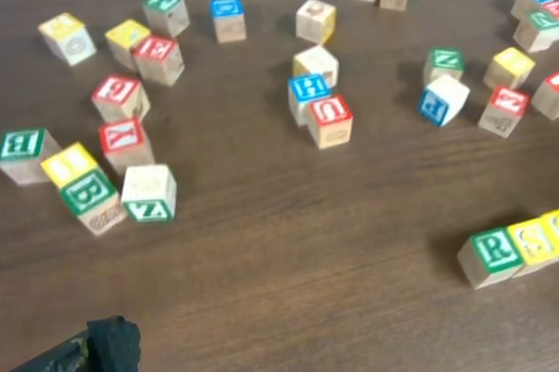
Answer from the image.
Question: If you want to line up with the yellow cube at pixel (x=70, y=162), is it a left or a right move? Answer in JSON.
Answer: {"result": "left"}

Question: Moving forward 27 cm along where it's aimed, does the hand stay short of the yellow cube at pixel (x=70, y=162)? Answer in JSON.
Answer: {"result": false}

